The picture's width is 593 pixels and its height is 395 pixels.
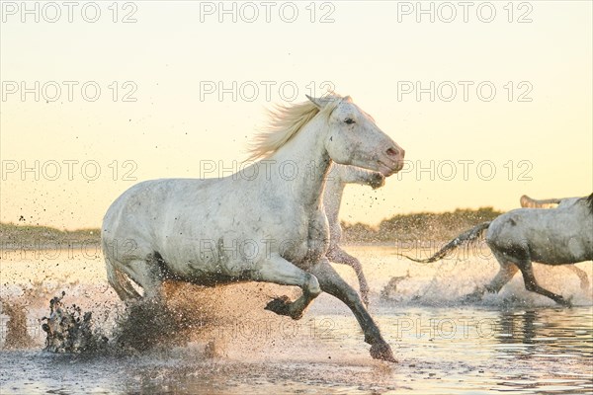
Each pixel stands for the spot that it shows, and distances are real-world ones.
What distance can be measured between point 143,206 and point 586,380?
4.30 meters

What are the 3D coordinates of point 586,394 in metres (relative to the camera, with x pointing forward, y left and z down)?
(8.05, -1.99, 1.36)

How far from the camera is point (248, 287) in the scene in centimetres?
1107

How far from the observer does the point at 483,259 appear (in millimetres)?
21516

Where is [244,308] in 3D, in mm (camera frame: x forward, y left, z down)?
(11102, 492, 1054)

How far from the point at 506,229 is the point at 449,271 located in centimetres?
239

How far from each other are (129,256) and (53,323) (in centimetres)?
95

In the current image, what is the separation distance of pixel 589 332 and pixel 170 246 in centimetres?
509

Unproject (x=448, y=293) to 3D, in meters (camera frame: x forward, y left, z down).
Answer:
(18.14, -2.35, 1.49)

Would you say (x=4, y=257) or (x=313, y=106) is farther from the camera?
(x=4, y=257)

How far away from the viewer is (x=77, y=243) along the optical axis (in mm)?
18203

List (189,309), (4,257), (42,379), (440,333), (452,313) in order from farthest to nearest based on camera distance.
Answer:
(4,257) → (452,313) → (440,333) → (189,309) → (42,379)

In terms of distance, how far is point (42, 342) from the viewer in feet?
39.8

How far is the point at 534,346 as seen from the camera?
449 inches

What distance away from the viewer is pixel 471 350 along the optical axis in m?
11.1

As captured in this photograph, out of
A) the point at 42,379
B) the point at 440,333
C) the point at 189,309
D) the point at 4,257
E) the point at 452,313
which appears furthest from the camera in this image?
the point at 4,257

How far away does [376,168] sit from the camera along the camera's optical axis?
31.4 ft

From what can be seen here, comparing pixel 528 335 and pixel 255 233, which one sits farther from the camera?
pixel 528 335

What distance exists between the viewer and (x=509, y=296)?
1775cm

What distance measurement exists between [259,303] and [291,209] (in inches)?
67.1

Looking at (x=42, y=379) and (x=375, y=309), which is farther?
(x=375, y=309)

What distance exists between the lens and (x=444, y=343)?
38.4 feet

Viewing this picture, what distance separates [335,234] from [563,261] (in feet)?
13.6
